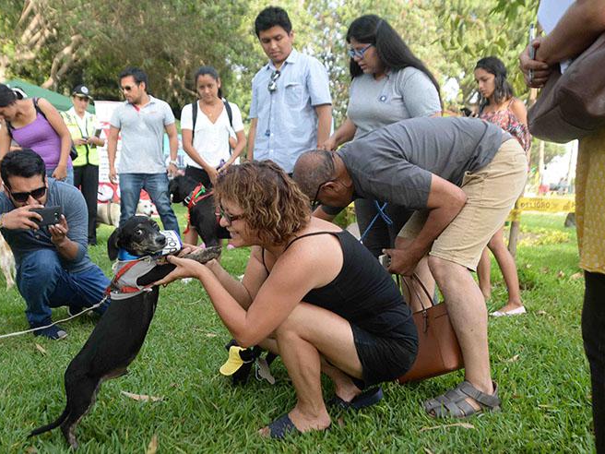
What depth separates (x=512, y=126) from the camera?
14.2ft

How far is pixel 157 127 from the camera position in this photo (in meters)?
5.46

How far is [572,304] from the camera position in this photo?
4.22 m

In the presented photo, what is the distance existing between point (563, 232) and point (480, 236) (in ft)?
27.1

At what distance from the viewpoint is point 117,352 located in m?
2.08

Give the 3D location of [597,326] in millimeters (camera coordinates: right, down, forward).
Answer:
(821, 277, 1496)

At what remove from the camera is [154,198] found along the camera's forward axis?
551 cm

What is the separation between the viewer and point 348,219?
7.40 m

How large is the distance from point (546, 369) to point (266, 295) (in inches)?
71.6

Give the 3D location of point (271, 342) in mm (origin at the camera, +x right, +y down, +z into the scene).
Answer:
(-149, 552, 2437)

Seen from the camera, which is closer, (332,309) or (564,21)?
(564,21)

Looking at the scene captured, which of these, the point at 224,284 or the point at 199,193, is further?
the point at 199,193

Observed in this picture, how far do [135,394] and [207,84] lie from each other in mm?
3312

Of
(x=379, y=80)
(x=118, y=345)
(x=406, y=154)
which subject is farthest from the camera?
(x=379, y=80)

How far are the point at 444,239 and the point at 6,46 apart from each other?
18.3 meters

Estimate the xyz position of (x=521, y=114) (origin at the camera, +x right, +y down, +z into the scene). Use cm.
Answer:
(182, -94, 443)

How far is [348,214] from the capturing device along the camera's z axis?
24.1ft

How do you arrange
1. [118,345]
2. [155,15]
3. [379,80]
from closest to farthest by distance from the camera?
[118,345] → [379,80] → [155,15]

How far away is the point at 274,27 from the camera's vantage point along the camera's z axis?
3.79 meters

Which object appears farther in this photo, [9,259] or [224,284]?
[9,259]

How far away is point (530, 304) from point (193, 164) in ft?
11.0

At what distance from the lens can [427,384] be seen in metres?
2.74

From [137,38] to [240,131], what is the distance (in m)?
12.7
